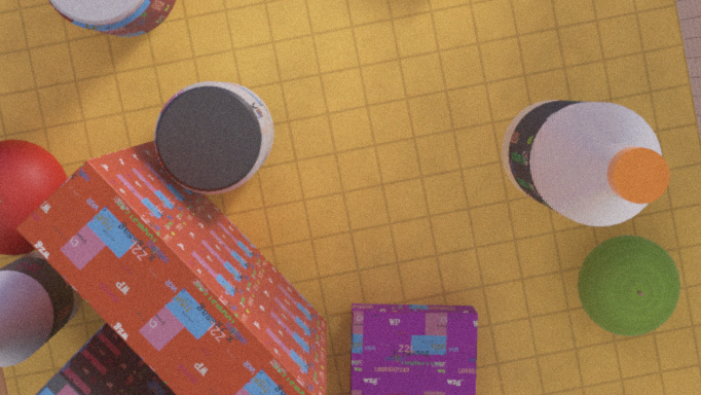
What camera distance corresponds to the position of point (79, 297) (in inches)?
41.11

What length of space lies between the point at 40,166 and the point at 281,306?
0.203 m

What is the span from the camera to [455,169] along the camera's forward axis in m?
1.056

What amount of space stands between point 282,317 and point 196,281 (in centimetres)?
13.8

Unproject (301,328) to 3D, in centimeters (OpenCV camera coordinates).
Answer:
(-3.2, 8.6, 93.1)

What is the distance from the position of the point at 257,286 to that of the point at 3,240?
0.647ft

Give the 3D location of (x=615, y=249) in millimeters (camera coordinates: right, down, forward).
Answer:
(188, 37, 1011)

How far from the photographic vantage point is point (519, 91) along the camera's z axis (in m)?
1.053

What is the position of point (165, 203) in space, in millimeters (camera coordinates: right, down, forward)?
(-113, 3, 871)

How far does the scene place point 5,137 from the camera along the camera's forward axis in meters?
1.050

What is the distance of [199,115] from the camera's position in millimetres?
909

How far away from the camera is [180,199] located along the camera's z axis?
93.4 centimetres

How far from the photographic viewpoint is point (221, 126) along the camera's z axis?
910 mm

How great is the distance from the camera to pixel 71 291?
1.013 meters

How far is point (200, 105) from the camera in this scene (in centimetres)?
90.9
